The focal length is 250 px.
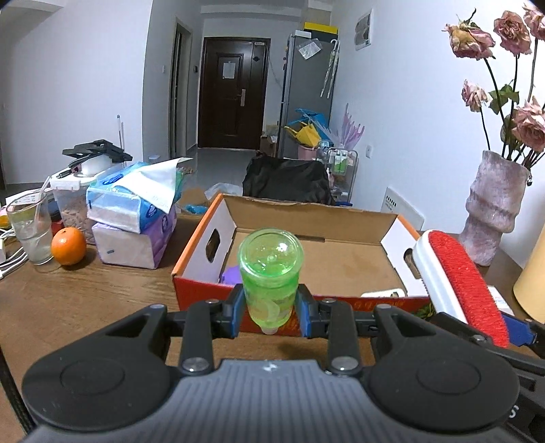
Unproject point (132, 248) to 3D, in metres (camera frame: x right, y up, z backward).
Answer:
(-0.191, -0.029, -0.314)

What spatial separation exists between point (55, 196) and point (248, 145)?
431.8 cm

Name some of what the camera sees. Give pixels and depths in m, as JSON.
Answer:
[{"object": "wooden table", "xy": [85, 300], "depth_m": 0.257}, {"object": "cardboard box", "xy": [306, 218], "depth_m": 0.434}, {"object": "green translucent bottle", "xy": [271, 272], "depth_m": 0.114}]

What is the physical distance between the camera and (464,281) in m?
0.14

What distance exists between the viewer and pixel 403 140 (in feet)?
3.91

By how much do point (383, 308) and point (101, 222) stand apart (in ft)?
1.16

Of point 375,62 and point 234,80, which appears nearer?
point 375,62

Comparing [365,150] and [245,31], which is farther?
[245,31]

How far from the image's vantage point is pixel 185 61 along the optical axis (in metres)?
3.08

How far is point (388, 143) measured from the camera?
54.17 inches

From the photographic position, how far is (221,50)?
352.0 centimetres

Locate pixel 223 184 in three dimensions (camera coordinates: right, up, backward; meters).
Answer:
(-0.442, 0.390, -2.291)

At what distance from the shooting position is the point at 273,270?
114mm

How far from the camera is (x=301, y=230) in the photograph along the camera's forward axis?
1.463ft

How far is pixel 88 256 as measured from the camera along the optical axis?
33.5 centimetres

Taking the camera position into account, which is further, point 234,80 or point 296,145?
point 234,80

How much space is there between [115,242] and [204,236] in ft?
0.44

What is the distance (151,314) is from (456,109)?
1.16 metres
